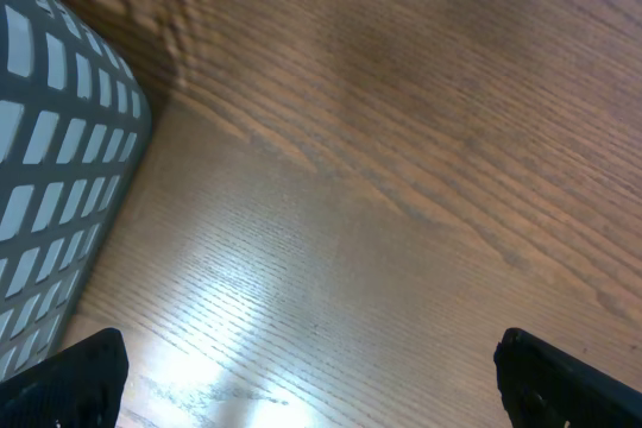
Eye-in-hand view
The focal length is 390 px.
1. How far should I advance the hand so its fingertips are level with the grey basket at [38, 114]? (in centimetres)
8.4 cm.
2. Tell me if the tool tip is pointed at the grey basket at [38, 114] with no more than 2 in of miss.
No.
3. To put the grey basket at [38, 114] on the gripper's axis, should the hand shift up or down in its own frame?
Up.
